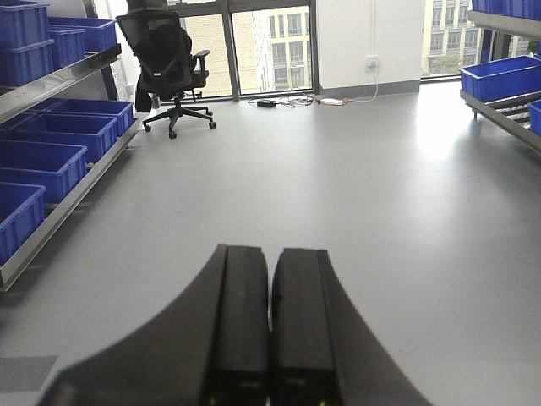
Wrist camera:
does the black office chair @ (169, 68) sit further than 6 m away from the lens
No
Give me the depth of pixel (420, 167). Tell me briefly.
The photo places pixel (420, 167) at a depth of 2.44 m.
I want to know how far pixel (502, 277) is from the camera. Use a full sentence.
From the look of it, pixel (502, 277) is 1.52 m from the camera.
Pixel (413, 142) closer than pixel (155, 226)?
No
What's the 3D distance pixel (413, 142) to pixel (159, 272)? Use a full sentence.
A straight line from pixel (413, 142) to pixel (159, 272) would be 1.90 m long.
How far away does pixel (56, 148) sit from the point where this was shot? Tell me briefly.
The camera depth at pixel (56, 148) is 2.12 m.
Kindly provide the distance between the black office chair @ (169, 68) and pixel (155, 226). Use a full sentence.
From the black office chair @ (169, 68) to pixel (155, 226) it is 1.60 m.
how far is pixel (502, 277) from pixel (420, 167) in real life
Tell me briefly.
The straight-line distance between pixel (420, 167) and pixel (502, 277) is 1.02 m.
